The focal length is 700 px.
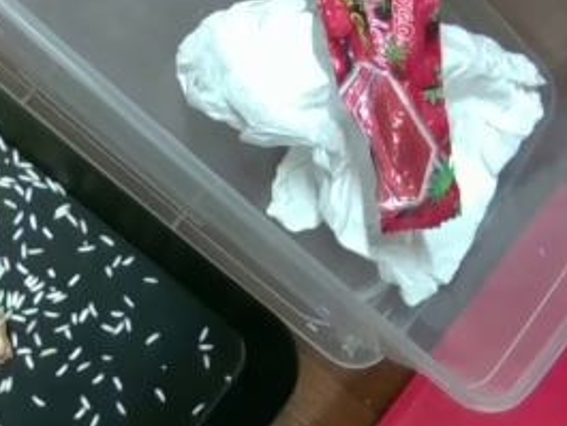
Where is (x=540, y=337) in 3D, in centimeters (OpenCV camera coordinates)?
(8.9, 4.4, 25.4)

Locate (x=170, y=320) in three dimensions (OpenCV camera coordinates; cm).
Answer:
(-5.2, 4.8, 30.9)

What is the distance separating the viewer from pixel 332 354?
0.334m

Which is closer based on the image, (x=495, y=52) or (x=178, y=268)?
(x=178, y=268)

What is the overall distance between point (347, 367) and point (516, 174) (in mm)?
130

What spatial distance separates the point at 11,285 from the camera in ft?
0.932

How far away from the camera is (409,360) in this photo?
0.791 ft

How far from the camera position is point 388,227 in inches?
11.07

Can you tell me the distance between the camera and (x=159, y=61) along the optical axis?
1.033 feet

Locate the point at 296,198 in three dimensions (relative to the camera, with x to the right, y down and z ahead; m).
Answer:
(0.005, -0.007, 0.319)

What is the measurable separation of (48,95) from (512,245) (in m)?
0.231

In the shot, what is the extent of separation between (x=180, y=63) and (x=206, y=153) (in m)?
0.049

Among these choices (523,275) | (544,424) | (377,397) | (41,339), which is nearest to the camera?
(41,339)

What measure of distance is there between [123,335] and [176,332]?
0.96 inches

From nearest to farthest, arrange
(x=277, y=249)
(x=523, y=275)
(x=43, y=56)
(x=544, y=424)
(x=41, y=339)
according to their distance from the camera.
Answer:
(x=43, y=56), (x=277, y=249), (x=41, y=339), (x=523, y=275), (x=544, y=424)

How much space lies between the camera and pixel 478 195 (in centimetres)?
33.8

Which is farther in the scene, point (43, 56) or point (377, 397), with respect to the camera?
point (377, 397)

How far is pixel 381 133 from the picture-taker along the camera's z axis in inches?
11.30

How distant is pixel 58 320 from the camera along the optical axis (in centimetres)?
29.0

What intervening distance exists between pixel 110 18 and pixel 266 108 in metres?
0.086

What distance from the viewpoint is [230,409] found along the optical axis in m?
0.312

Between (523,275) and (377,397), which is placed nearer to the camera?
(523,275)

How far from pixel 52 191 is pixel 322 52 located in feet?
0.422
